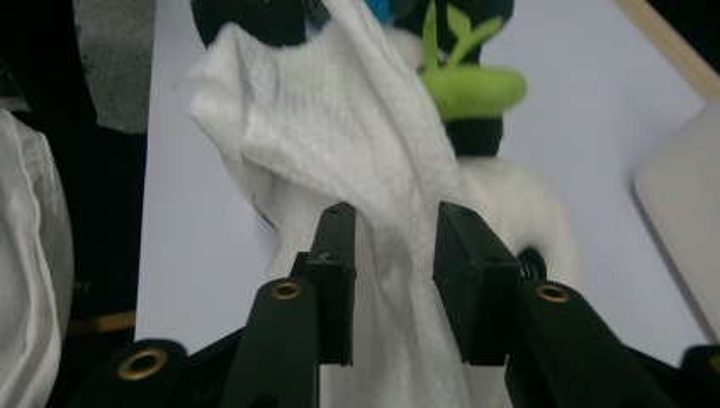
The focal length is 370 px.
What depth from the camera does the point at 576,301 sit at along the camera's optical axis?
6.6 centimetres

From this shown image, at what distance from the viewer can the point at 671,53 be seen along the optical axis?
402 millimetres

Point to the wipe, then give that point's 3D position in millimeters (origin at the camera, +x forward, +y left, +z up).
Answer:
(340, 128), at (116, 6, 24)

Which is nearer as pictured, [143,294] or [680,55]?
[143,294]

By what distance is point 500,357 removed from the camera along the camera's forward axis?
74mm

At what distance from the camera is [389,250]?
11.1cm

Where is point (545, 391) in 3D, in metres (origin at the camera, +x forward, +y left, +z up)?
(0.059, -0.030, -0.030)

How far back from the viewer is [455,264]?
0.08m

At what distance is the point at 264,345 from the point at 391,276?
0.199ft

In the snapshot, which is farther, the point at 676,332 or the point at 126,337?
the point at 126,337

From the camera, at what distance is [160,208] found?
0.763 ft

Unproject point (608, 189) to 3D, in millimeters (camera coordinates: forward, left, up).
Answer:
(288, -196, 12)

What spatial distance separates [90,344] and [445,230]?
0.30 meters

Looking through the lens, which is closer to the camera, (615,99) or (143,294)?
(143,294)

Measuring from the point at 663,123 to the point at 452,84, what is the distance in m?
0.31

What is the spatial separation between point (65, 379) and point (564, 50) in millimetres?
519

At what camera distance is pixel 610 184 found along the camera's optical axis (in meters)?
0.29

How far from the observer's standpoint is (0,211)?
0.822ft
